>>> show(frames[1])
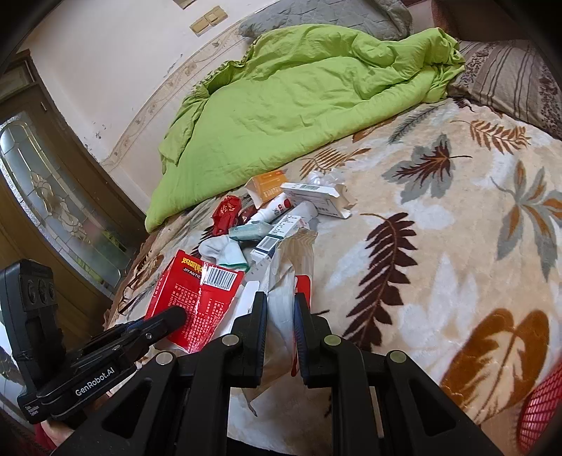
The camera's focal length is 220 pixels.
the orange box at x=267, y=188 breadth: 2 in
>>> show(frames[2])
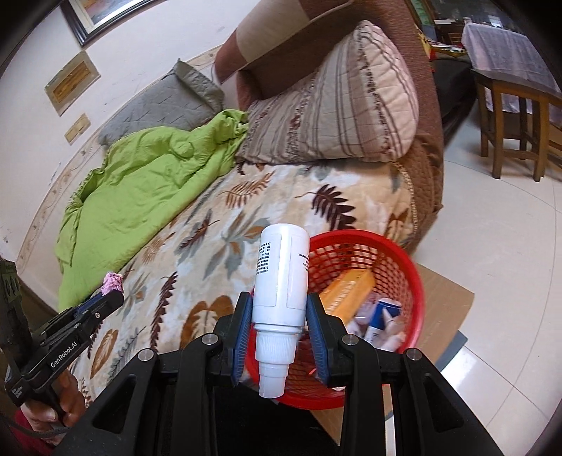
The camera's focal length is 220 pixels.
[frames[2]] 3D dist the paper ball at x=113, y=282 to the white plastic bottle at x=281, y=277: 7 in
